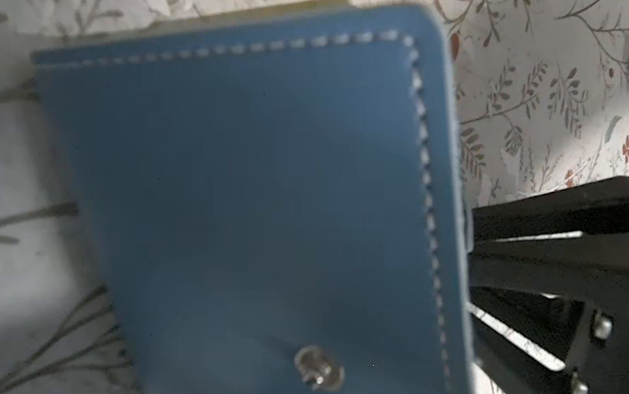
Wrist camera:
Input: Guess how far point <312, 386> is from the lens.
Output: 8.9cm.
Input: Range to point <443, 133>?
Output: 6.2cm.
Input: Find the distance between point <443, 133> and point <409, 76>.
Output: 0.8cm.
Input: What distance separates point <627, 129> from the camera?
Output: 30.0cm.
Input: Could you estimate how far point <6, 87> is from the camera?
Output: 9.8cm.
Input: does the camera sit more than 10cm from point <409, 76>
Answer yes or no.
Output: No.
